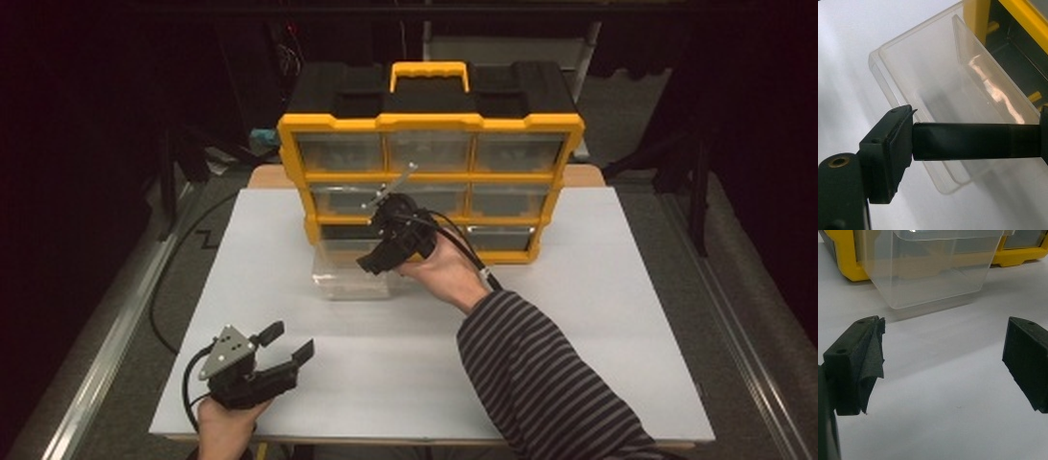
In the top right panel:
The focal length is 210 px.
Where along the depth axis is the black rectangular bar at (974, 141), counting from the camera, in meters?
Maybe 0.091 m.
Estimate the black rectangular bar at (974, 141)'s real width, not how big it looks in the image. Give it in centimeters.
1.6 cm
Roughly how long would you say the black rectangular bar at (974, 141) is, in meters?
Probably 0.058 m.
